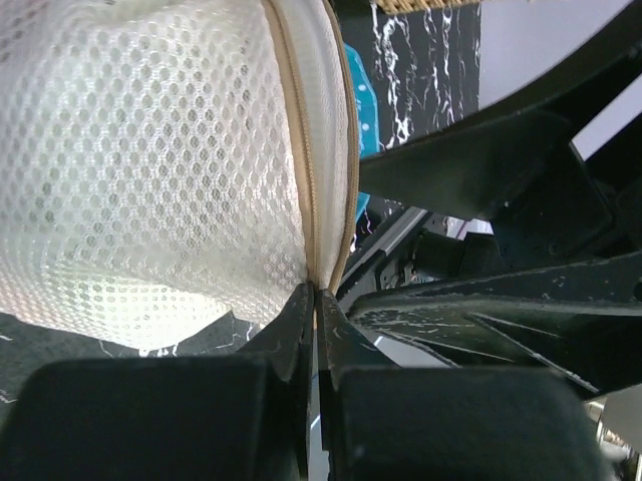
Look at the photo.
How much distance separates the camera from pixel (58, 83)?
About 11.9 centimeters.
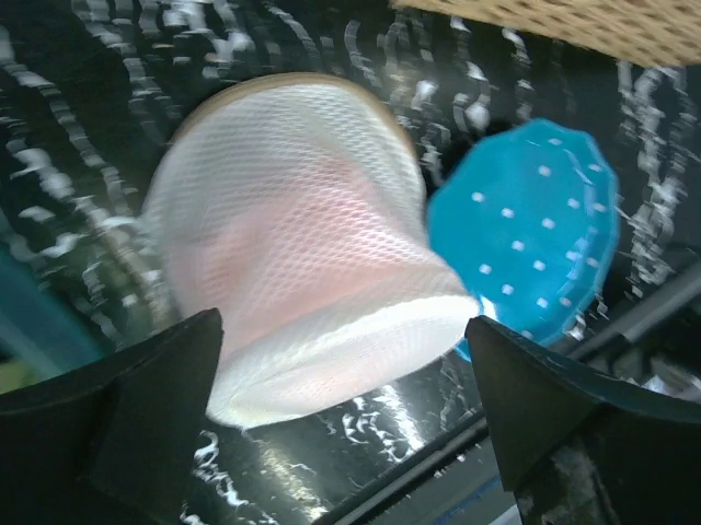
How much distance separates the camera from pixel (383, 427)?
About 37.2 centimeters.
